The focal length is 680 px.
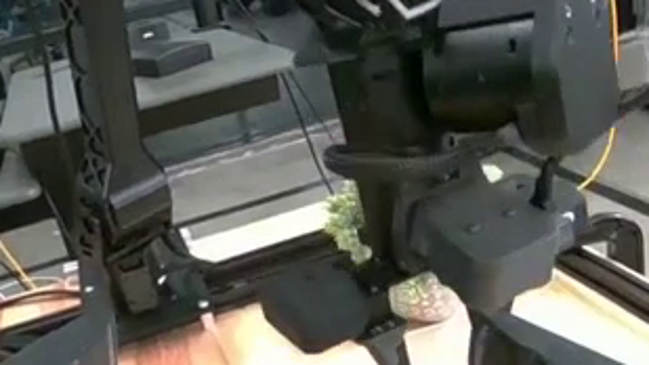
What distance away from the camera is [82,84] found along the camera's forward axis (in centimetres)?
53.6

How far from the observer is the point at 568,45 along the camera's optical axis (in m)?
0.301

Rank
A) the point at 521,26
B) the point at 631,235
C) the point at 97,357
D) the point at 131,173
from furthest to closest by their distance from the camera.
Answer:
the point at 631,235 > the point at 131,173 > the point at 521,26 > the point at 97,357

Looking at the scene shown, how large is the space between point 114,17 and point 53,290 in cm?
35.7

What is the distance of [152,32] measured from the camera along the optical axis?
124.9 centimetres

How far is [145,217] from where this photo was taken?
0.596 meters

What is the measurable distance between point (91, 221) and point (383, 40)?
1.216 feet

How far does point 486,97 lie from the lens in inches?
12.63

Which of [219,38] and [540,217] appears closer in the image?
[540,217]

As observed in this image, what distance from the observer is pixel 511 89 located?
12.02 inches

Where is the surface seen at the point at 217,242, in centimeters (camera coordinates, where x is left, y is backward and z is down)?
(12.8, -79.8, 7.1)

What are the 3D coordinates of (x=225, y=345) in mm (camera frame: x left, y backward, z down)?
(89, -596, 145)

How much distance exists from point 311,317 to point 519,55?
169mm

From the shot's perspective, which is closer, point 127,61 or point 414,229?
point 414,229

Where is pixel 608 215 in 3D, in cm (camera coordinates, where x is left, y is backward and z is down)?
(-24.8, -63.5, 3.0)

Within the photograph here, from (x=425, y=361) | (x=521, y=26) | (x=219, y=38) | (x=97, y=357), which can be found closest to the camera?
(x=97, y=357)

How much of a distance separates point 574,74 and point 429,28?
7.3 cm

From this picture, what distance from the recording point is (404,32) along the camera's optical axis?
1.097 ft

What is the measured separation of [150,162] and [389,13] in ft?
1.057

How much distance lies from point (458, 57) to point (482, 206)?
0.241 ft

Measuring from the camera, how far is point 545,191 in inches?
13.23

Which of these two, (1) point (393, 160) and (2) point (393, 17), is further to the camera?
(1) point (393, 160)

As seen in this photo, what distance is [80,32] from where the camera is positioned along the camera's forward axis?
0.512m
